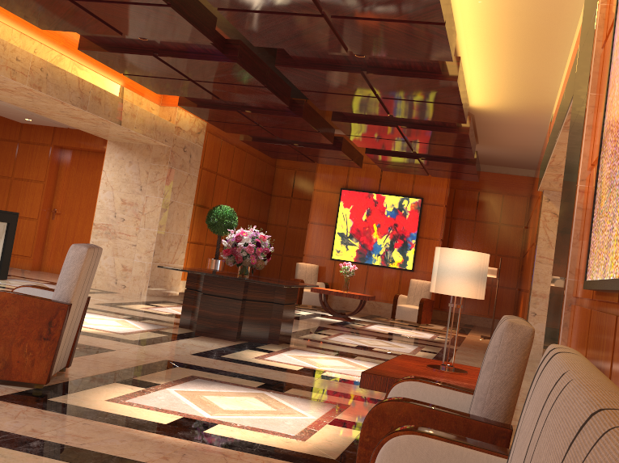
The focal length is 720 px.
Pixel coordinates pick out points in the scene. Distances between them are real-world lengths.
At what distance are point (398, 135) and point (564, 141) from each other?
4.25m

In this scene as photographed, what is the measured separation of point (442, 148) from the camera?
478 inches

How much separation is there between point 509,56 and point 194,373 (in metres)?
6.13

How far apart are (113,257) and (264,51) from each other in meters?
4.91

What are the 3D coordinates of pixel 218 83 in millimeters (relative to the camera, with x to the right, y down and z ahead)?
(-1242, -2036, 9856)

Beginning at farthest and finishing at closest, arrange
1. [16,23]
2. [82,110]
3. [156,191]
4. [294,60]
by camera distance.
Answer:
[156,191] → [82,110] → [16,23] → [294,60]

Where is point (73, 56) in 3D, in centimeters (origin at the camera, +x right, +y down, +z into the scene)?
(-346, -258, 1063)

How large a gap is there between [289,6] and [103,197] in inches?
320

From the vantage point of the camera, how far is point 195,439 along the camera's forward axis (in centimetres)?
410

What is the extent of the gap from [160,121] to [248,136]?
241 centimetres

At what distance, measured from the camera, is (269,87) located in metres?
9.79

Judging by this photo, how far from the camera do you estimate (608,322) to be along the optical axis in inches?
112

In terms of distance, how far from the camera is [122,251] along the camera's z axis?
13.3 metres

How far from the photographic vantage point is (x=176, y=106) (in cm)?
1324

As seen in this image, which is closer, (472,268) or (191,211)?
(472,268)

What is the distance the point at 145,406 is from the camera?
473cm

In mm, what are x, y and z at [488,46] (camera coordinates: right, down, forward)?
(2348, -2434, 9219)

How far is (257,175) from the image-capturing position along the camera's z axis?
18677 mm

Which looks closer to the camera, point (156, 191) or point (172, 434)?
point (172, 434)

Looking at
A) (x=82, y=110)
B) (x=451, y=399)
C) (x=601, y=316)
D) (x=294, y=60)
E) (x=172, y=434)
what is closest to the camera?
(x=601, y=316)

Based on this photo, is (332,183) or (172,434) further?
(332,183)

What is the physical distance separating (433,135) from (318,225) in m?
6.52

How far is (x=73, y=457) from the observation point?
138 inches
